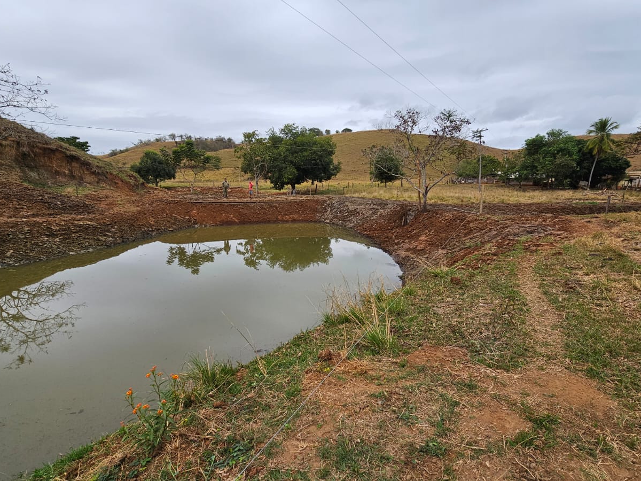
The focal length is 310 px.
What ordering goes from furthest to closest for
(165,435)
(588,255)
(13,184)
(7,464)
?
(13,184), (588,255), (7,464), (165,435)

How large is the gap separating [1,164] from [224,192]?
1210cm

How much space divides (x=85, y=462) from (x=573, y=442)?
12.1 feet

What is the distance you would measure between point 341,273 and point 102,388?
5.71 m

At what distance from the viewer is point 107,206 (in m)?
16.8

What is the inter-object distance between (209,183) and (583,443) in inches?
1535

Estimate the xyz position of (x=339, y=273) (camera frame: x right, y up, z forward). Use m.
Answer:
(0.56, -0.94, 8.80)

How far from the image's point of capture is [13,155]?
19086 millimetres

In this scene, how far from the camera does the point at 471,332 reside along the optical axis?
3.69 meters

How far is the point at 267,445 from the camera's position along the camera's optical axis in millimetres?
2272

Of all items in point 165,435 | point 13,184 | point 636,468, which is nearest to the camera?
point 636,468

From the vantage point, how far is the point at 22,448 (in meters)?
3.08

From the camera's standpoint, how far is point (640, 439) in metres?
1.97

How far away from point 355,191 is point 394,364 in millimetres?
24219

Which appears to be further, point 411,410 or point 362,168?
point 362,168

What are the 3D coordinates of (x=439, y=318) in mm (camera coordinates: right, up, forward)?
(1631, -1061, 4152)

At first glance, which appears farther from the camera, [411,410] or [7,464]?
[7,464]

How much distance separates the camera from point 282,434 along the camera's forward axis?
237 cm

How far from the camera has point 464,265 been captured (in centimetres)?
684

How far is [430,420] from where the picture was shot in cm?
233

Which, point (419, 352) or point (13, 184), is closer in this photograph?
point (419, 352)

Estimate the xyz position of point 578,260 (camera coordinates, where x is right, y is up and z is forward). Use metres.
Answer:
(4.88, -0.38, 5.72)

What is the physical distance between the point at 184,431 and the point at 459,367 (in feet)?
8.34
